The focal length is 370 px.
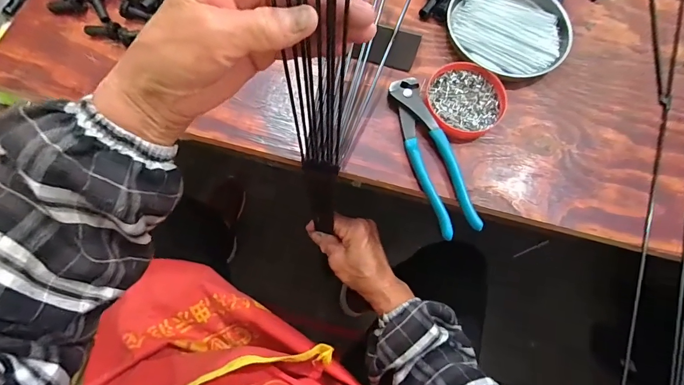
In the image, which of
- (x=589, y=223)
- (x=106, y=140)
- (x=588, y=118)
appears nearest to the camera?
(x=106, y=140)

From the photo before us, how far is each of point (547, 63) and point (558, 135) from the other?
8.1cm

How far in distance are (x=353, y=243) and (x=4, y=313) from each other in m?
0.294

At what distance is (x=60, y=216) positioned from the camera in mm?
201

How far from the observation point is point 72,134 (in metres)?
0.204

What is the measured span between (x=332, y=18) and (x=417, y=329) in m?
0.295

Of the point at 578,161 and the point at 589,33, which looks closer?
the point at 578,161

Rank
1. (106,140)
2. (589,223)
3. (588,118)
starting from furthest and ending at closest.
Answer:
(588,118) → (589,223) → (106,140)

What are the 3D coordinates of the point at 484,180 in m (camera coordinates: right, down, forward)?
(0.141, -0.013, 0.363)

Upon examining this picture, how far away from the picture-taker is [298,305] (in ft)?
3.855

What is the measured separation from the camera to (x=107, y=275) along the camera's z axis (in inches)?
9.11

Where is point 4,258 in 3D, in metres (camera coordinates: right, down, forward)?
(-0.183, 0.036, 0.199)

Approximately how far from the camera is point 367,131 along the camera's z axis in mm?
373

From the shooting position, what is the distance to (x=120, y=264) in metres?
0.242

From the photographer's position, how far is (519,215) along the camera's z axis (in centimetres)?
35.5

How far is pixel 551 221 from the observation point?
357 mm

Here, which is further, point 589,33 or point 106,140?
point 589,33

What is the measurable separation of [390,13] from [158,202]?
12.90 inches

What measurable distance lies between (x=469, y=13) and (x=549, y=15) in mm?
94

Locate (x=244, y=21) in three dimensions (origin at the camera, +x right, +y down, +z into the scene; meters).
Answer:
(-0.052, -0.092, 0.192)

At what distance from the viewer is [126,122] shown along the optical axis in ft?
0.721

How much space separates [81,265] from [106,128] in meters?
0.085

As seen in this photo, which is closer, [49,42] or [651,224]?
[651,224]
